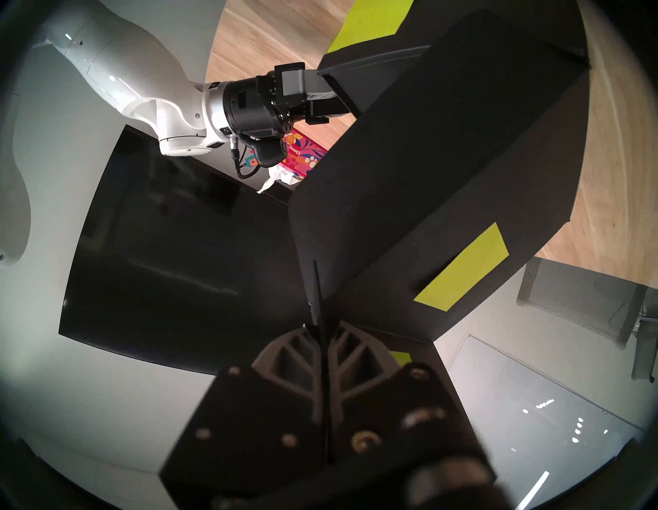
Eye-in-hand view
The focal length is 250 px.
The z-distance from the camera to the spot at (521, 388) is 188.2 cm.
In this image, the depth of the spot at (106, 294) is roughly 92.8 cm.
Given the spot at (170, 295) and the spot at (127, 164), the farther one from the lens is the spot at (170, 295).
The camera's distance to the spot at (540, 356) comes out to 185.4 cm.
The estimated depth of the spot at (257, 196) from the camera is 113.9 cm.
